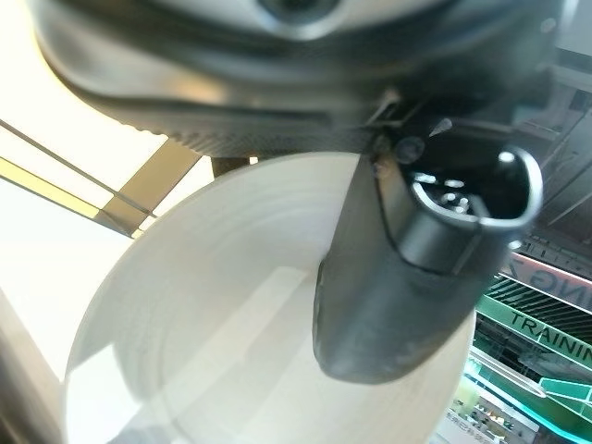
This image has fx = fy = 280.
From where the picture was taken, point (352, 165) is about 0.070 metres away.
Looking at point (361, 422) and point (346, 316), what sits nearer the lens is point (346, 316).
The estimated depth of point (428, 146) from the camera is 0.052 metres.
Looking through the camera, point (294, 151) is about 0.071 metres away.
The distance from the camera to point (369, 318) is 0.079 metres.
The camera sees point (444, 363) at a depth of 0.145 metres.
The segment joining point (369, 318) and point (294, 151) has a length of 0.050 metres.
